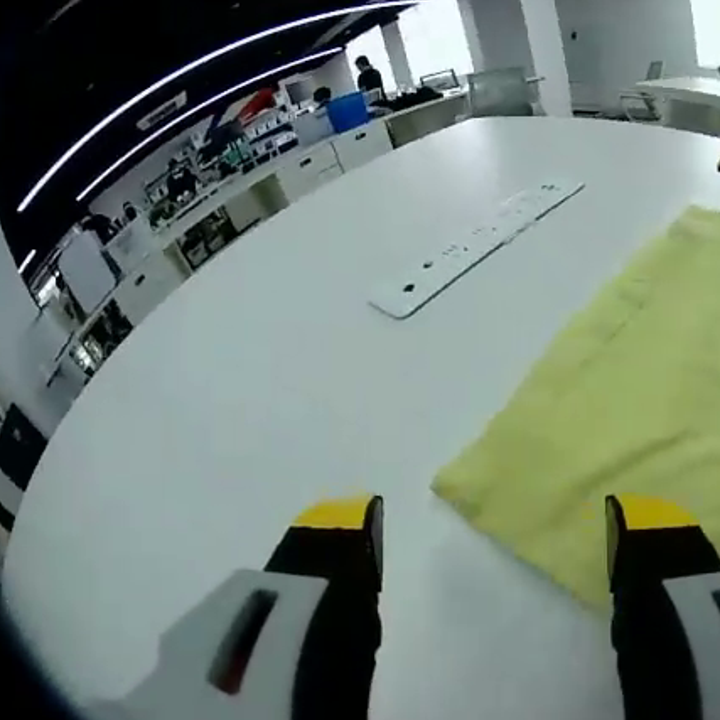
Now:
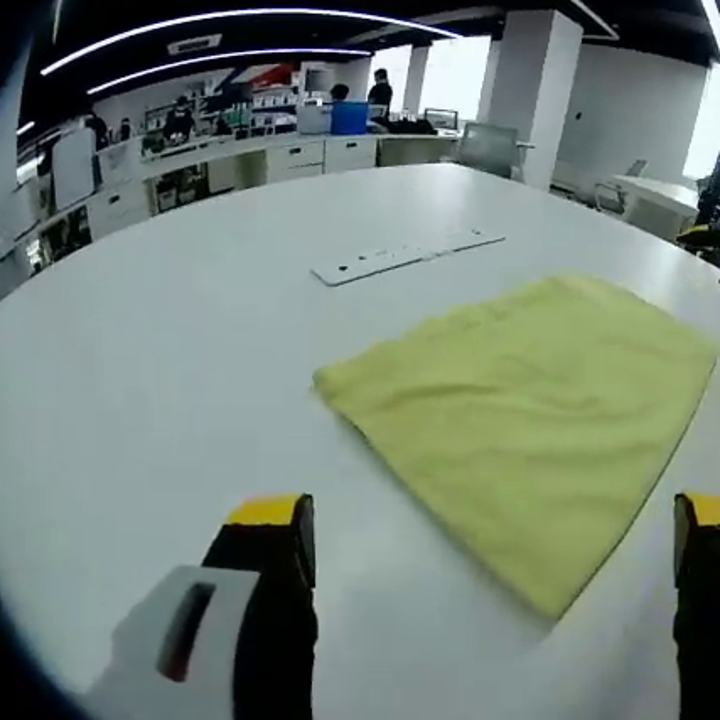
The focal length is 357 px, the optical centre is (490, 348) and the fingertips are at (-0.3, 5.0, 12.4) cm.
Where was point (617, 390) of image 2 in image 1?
out of view
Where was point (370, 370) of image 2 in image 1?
[514, 456]
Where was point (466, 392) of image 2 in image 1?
[656, 452]
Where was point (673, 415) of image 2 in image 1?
out of view
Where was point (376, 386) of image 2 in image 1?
[535, 482]
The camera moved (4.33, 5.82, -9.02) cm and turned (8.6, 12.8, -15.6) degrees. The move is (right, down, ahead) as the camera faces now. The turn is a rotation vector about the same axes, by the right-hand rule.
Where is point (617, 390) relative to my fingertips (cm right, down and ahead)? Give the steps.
Same point in image 1: out of view, so can't triangulate
Depth: about 28.2 cm
Right of the camera: about 10.6 cm
Down from the camera: about 3.4 cm
Offset = (right, down, depth) - fingertips = (10.6, 3.4, 28.2) - (-0.3, 5.0, 12.4) = (10.9, -1.6, 15.8) cm
Between the fingers? no
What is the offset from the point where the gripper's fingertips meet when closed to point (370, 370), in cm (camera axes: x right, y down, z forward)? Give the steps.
Same point in image 1: (514, 456)
Lens distortion: small
Without the rotation = (514, 456) rotated by (-8.6, -12.8, 15.6) degrees = (393, 512)
Parallax in y = 512 - 370 = 142 px
Pixels from centre = 512 - 348 = 164 px
Depth = (focal length * move down - pixels from centre * move ahead) / parallax = (357 * 5.82 - 164 * (-9.02)) / 142 = (2077.74 - (-1479.28)) / 142 = 3557.02 / 142 = 25.0 cm
Right of the camera: about -8.8 cm
Down from the camera: about 1.6 cm
Offset = (right, down, depth) - fingertips = (-8.8, 1.6, 25.0) - (-0.3, 5.0, 12.4) = (-8.5, -3.4, 12.6) cm
Between the fingers? no
